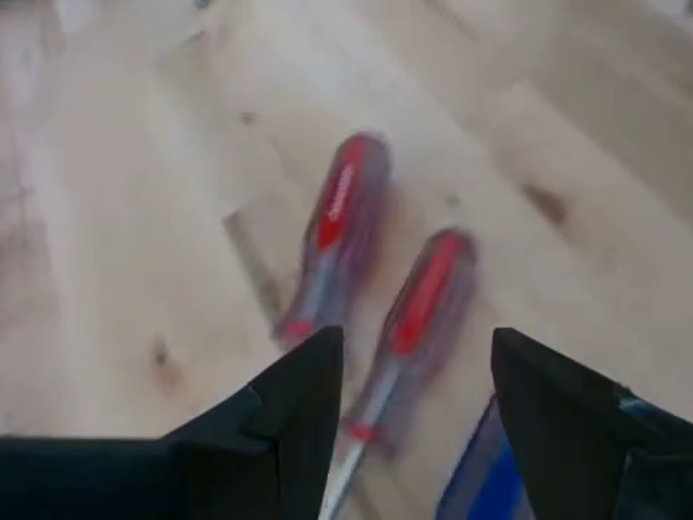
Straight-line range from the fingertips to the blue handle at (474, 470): 6.4 cm.
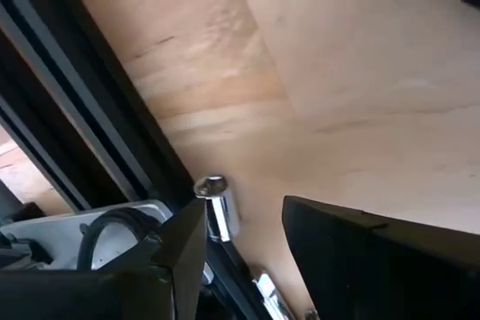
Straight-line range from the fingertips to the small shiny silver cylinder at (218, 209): 1.4 cm.
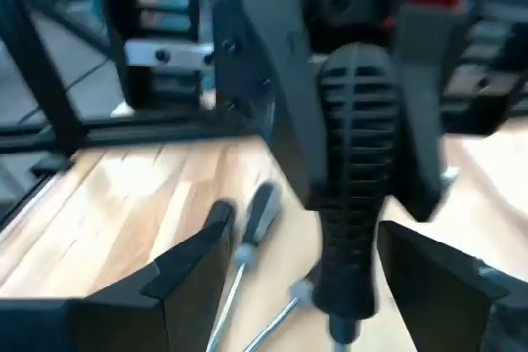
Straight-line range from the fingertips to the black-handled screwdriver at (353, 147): 3.9 cm.
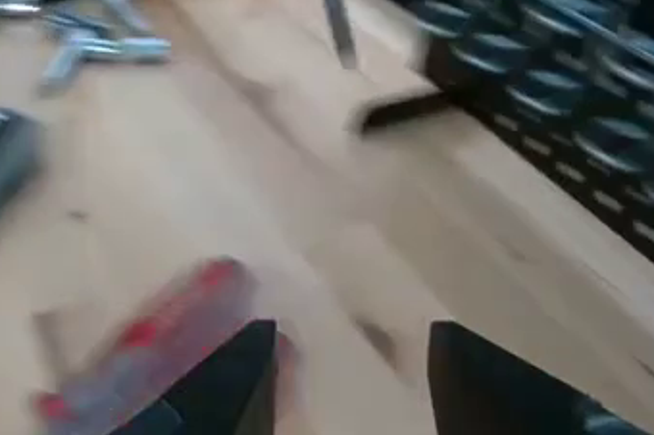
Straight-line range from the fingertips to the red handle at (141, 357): 15.2 cm.
